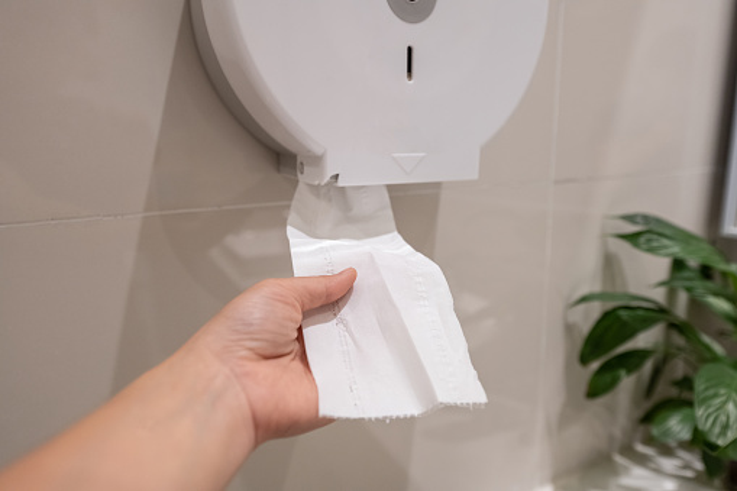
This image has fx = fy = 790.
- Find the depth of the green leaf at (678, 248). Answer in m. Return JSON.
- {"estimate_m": 0.707}
